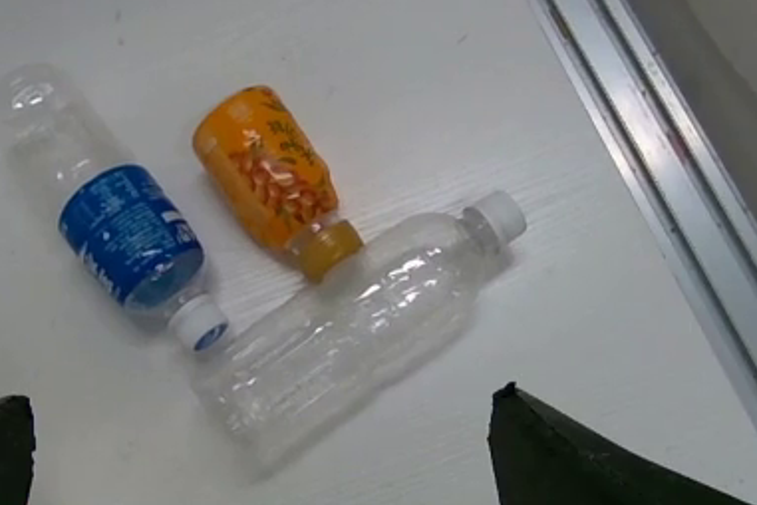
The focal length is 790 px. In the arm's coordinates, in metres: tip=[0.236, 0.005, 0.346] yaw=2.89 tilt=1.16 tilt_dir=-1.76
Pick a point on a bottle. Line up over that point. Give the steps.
Bottle: at (118, 221)
Going straight down, the gripper lands at: (359, 493)
Gap right in the image: about -0.130 m
Gap up in the image: about 0.150 m
Image right, in the arm's axes = (cos(yaw), sin(yaw)) = (cos(2.89), sin(2.89)) = (-0.969, 0.249)
Image up, in the arm's axes = (-sin(yaw), cos(yaw)) = (-0.249, -0.969)
Move = gap right * image right + gap up * image up = -0.130 * (-0.969, 0.249) + 0.150 * (-0.249, -0.969) = (0.089, -0.178) m
Target = tip + move = (0.236, 0.005) + (0.089, -0.178) = (0.325, -0.173) m
Length of the move = sqrt(0.089^2 + (-0.178)^2) = 0.199 m
Lined up already (within 0.02 m)? 0.199 >= 0.02, so no
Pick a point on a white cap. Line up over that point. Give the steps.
White cap: at (197, 323)
Going straight down, the gripper lands at: (359, 493)
Gap right in the image: about -0.087 m
Gap up in the image: about 0.095 m
Image right, in the arm's axes = (cos(yaw), sin(yaw)) = (cos(2.89), sin(2.89)) = (-0.969, 0.249)
Image up, in the arm's axes = (-sin(yaw), cos(yaw)) = (-0.249, -0.969)
Move = gap right * image right + gap up * image up = -0.087 * (-0.969, 0.249) + 0.095 * (-0.249, -0.969) = (0.061, -0.114) m
Target = tip + move = (0.236, 0.005) + (0.061, -0.114) = (0.297, -0.109) m
Length of the move = sqrt(0.061^2 + (-0.114)^2) = 0.129 m
Lined up already (within 0.02 m)? 0.129 >= 0.02, so no
